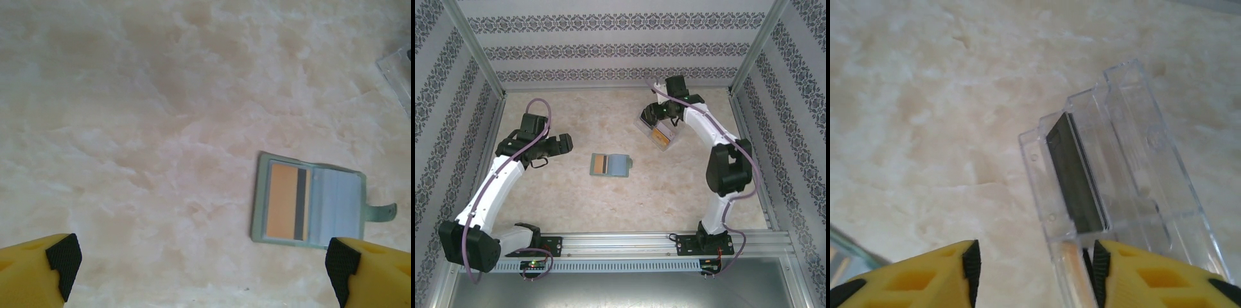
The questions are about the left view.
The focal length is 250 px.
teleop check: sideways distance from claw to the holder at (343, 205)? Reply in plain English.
Compared with the fingertips, the holder at (343, 205) sits off to the side by 18 cm right.
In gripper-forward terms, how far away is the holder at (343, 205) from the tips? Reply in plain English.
Depth-wise, along the approach, the holder at (343, 205) lies in front of the fingers by 19 cm.
